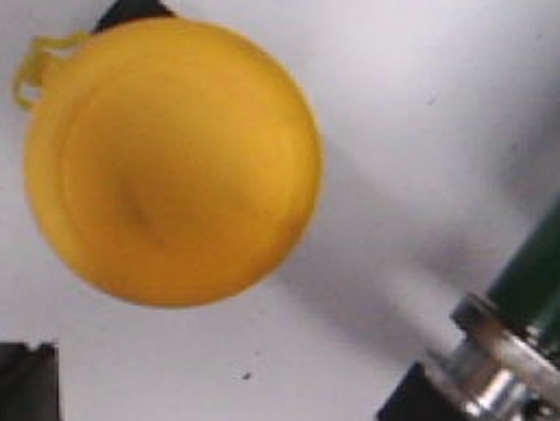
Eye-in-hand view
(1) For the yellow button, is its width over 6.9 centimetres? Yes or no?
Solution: no
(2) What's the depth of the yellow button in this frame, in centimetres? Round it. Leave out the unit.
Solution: 14
